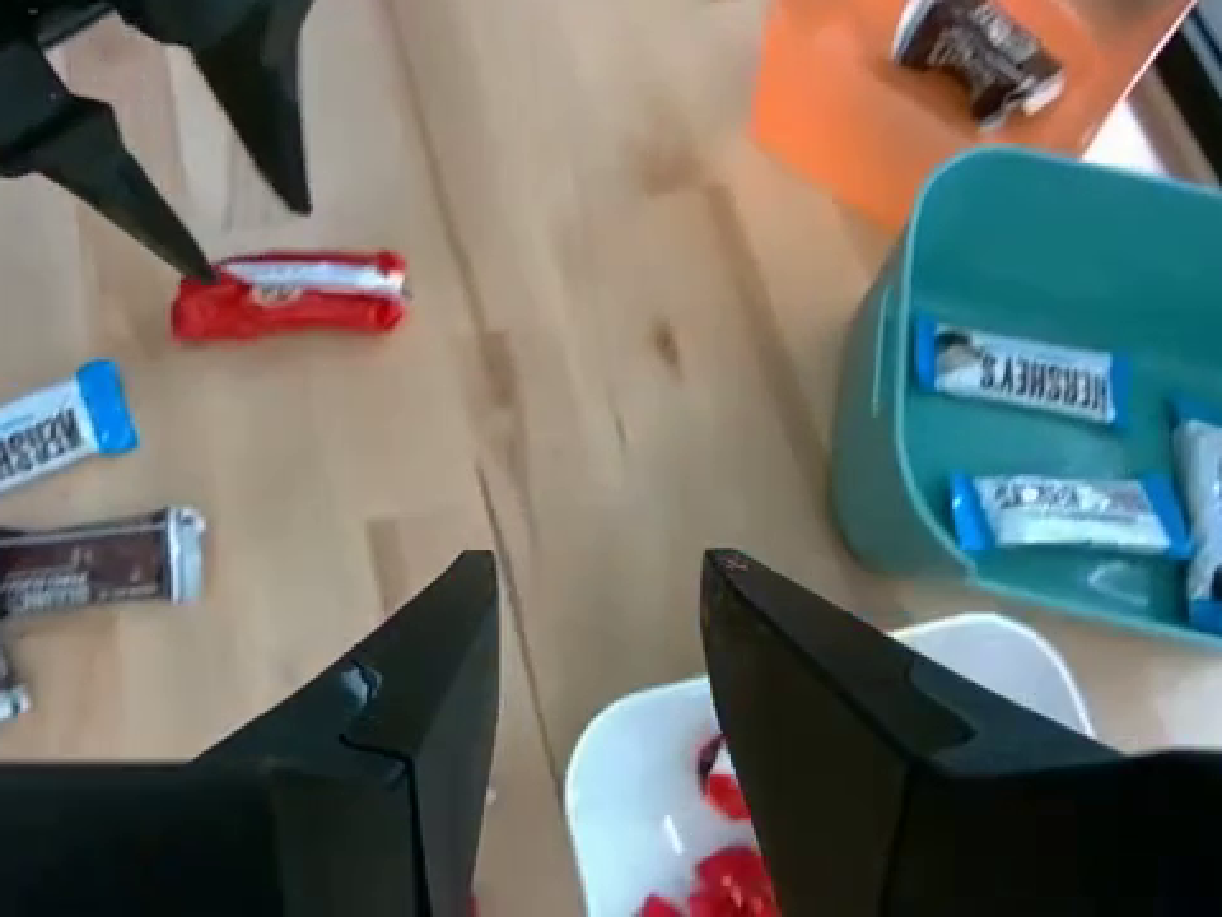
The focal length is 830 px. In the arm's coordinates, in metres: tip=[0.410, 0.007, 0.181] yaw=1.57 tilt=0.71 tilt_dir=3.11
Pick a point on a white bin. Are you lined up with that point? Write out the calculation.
White bin: pixel (625, 742)
Where the gripper would land, going straight down: (558, 695)
Offset right in the image ≈ 0.022 m
Offset up in the image ≈ -0.015 m
Image right, in the arm's axes = (cos(yaw), sin(yaw)) = (cos(1.57), sin(1.57)) = (0.001, 1.000)
Image up, in the arm's axes = (-sin(yaw), cos(yaw)) = (-1.000, 0.001)
Move = offset right · image right + offset up · image up = 0.022 · (0.001, 1.000) + (-0.015) · (-1.000, 0.001) = (0.015, 0.022) m
Target = tip + move = (0.410, 0.007) + (0.015, 0.022) = (0.425, 0.029) m
Length of the move = √(0.015² + 0.022²) = 0.027 m
Lined up (within 0.02 m)? 0.027 ≥ 0.02, so no
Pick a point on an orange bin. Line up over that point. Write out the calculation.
Orange bin: pixel (828, 115)
Where the gripper would land, going straight down: (558, 695)
Offset right in the image ≈ 0.105 m
Offset up in the image ≈ 0.215 m
Image right, in the arm's axes = (cos(yaw), sin(yaw)) = (cos(1.57), sin(1.57)) = (0.001, 1.000)
Image up, in the arm's axes = (-sin(yaw), cos(yaw)) = (-1.000, 0.001)
Move = offset right · image right + offset up · image up = 0.105 · (0.001, 1.000) + 0.215 · (-1.000, 0.001) = (-0.215, 0.105) m
Target = tip + move = (0.410, 0.007) + (-0.215, 0.105) = (0.195, 0.112) m
Length of the move = √((-0.215)² + 0.105²) = 0.239 m
Lined up to begin with (within 0.02 m)? 0.239 ≥ 0.02, so no
